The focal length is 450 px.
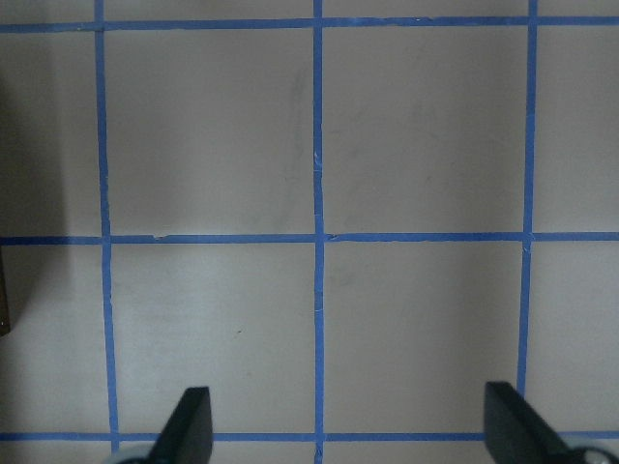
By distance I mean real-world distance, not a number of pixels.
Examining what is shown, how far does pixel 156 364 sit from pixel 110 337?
0.062 m

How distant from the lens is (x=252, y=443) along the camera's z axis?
0.537 m

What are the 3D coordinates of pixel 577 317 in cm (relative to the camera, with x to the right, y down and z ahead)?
(30.8, 10.4, 52.2)

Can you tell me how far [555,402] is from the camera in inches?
20.89

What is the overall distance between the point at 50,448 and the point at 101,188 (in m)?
0.322

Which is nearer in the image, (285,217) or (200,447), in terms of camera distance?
(200,447)

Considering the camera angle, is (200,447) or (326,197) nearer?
(200,447)

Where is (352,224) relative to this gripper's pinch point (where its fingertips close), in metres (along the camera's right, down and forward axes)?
(0.032, -0.065, 0.356)

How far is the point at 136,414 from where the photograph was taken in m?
0.535

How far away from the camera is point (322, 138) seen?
0.508m

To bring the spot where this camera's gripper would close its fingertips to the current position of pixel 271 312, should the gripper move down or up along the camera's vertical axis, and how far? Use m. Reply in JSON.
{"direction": "down", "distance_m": 0.038}

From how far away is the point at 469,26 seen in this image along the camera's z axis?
0.497 m

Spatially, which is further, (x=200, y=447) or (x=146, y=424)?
(x=146, y=424)

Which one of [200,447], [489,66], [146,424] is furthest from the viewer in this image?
[146,424]

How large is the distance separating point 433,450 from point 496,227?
0.910ft

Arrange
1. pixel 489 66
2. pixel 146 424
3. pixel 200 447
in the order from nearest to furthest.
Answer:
pixel 200 447, pixel 489 66, pixel 146 424

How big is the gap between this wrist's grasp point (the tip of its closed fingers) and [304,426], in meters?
0.415

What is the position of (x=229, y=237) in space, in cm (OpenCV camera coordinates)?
(-9.9, 1.0, 51.7)

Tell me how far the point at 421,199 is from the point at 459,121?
0.098 meters

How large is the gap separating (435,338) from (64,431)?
460mm

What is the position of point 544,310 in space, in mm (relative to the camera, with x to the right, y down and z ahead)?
(267, 96, 522)

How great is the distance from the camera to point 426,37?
1.635 feet

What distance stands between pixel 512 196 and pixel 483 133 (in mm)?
79

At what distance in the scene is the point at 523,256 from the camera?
517 mm

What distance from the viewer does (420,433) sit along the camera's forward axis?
535mm

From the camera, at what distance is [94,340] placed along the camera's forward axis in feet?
1.731

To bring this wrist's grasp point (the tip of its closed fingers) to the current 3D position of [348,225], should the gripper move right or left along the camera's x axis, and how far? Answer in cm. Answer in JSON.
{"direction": "right", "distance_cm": 2.8}
